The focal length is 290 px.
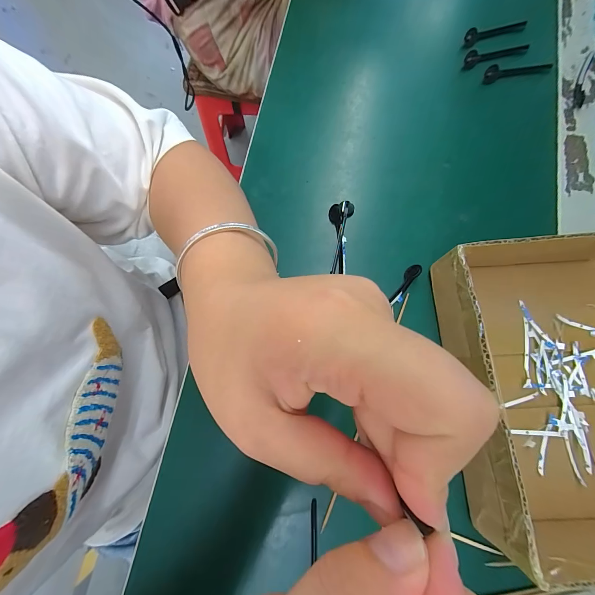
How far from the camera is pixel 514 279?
24.8 centimetres

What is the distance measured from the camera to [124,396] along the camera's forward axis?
291 mm

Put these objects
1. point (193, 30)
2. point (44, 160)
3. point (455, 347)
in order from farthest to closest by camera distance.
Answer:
point (193, 30) > point (455, 347) > point (44, 160)

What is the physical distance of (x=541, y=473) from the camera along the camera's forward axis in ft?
0.694

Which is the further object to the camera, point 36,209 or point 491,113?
point 491,113

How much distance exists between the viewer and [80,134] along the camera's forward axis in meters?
0.177

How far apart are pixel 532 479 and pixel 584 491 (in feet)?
0.120

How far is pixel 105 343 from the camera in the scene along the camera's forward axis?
22.4 cm

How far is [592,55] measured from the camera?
0.982ft

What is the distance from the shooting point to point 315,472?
0.298 feet

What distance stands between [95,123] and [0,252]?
99 mm

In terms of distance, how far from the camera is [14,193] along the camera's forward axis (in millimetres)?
161

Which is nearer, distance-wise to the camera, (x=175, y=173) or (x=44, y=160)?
(x=44, y=160)

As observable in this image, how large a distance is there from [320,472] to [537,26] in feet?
1.574

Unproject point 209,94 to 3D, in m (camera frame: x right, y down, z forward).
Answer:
(-0.215, -0.499, 0.705)

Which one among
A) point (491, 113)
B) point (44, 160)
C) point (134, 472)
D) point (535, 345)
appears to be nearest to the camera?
point (44, 160)

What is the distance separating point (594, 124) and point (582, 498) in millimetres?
336

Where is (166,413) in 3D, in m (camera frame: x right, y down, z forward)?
(-0.147, 0.130, 0.323)

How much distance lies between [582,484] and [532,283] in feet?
0.501

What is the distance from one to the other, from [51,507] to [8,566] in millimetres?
29

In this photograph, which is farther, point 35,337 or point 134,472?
point 134,472

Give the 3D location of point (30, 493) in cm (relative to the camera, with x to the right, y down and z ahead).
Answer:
(-16.4, 12.0, 17.6)

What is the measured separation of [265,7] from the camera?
537mm
